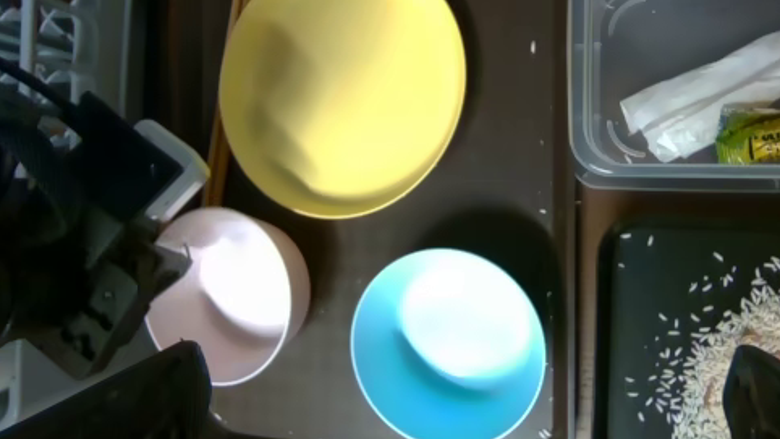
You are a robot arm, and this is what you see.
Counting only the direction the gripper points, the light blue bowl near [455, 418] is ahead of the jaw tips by 17.3 centimeters.
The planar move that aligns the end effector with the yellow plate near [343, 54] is 8.6 centimeters left and 0.9 centimeters up.
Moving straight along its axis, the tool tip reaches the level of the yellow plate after 31.4 centimeters.
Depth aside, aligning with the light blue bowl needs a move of 0.4 centimeters left and 19.4 centimeters down.
